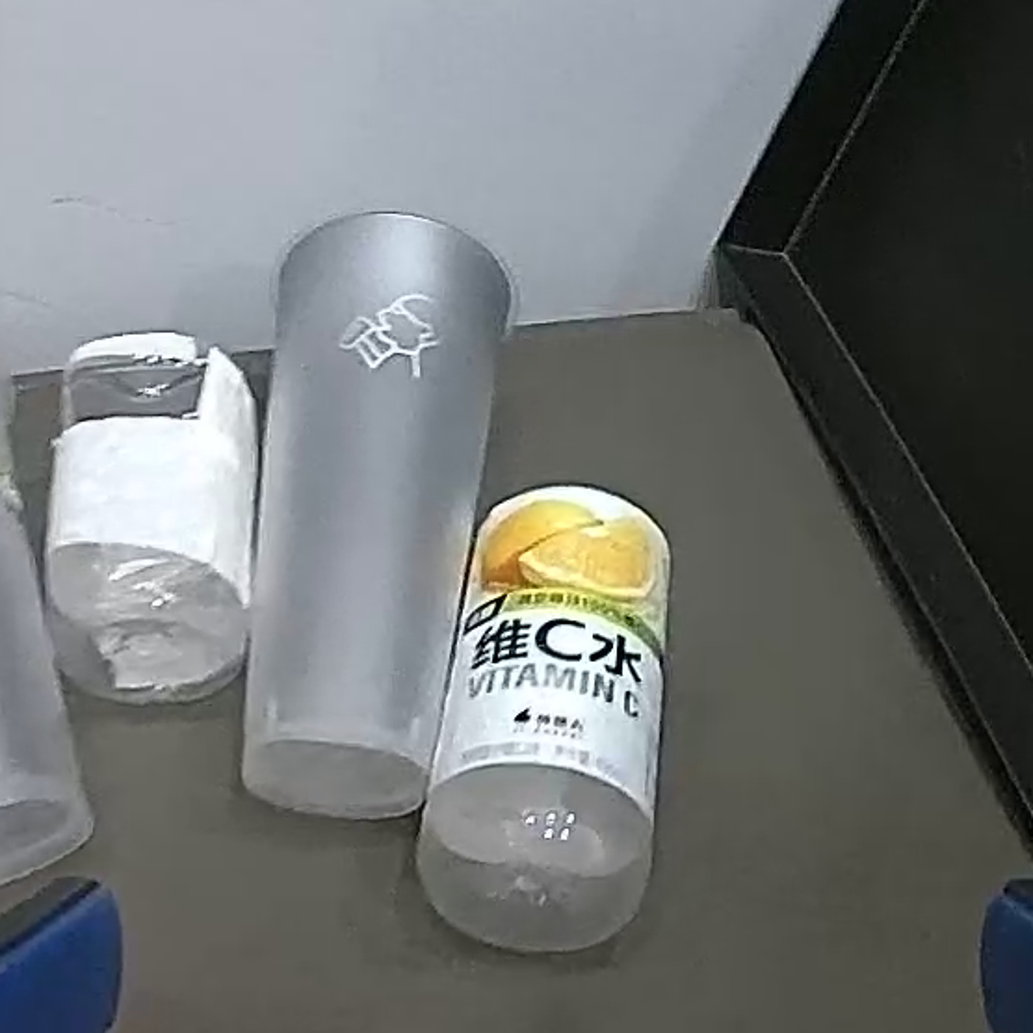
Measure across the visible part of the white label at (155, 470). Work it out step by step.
Actual size ≈ 6.0 cm
Edge pixels: (55, 462), (253, 479)
Size in pixels = sqrt((253 - 55)^2 + (479 - 462)^2) = 199 px
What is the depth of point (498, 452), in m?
0.506
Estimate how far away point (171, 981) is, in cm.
35.0
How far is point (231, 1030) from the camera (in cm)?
34.4
